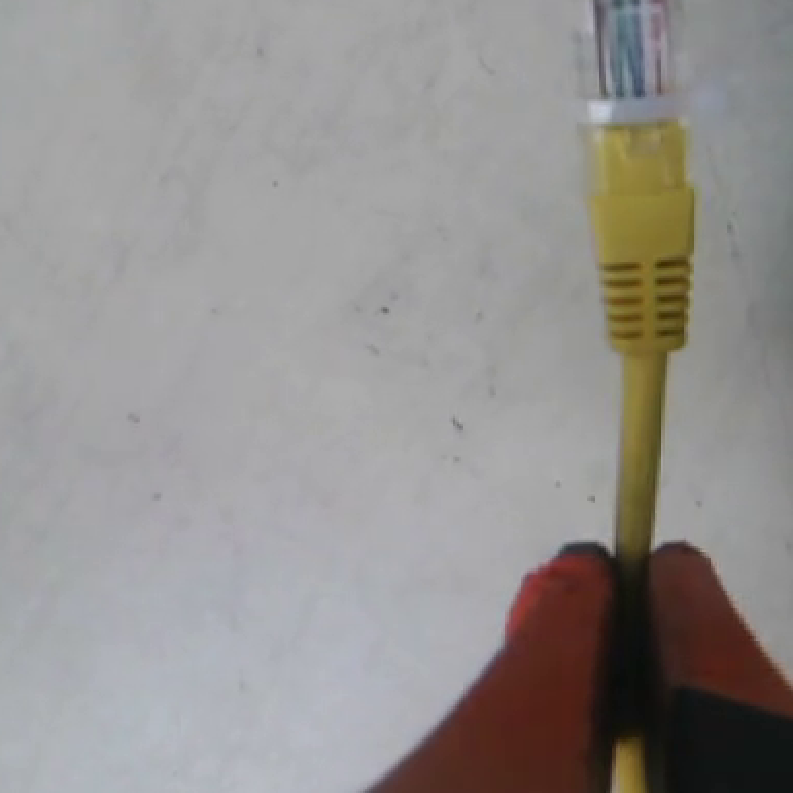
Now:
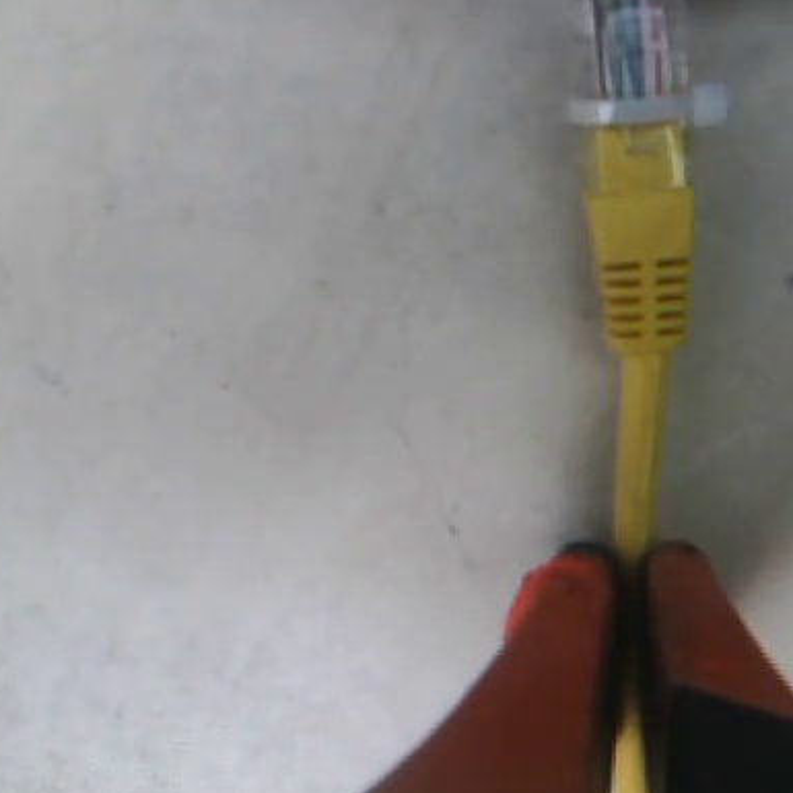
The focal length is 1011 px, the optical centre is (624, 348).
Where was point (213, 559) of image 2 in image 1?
[563, 215]
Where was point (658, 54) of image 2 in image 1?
moved
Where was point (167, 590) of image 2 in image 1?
[529, 232]
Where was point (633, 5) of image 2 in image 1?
moved
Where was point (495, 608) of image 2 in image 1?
[749, 292]
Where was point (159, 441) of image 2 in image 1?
[546, 125]
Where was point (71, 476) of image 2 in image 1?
[485, 139]
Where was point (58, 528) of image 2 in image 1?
[469, 174]
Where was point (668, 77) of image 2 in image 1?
moved
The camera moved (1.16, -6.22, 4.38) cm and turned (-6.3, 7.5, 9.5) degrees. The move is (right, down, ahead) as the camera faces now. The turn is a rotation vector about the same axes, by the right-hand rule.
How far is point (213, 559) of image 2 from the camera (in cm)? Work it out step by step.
In image 1: (563, 215)
Lens distortion: small
Without the rotation = (563, 215) rotated by (6.3, -7.5, -9.5) degrees = (395, 120)
Shift in y = 120 - 559 = -439 px
Pixels from centre = 120 - 348 = -228 px
Depth = (focal length * move down - pixels from centre * move ahead) / shift = (1011 * (-6.22) - (-228) * 4.38) / (-439) = (-6288.42 - (-998.64)) / (-439) = -5289.78 / (-439) = 12.0 cm
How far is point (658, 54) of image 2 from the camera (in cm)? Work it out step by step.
In image 1: it moved, so can't triangulate
Depth ≈ 10.2 cm
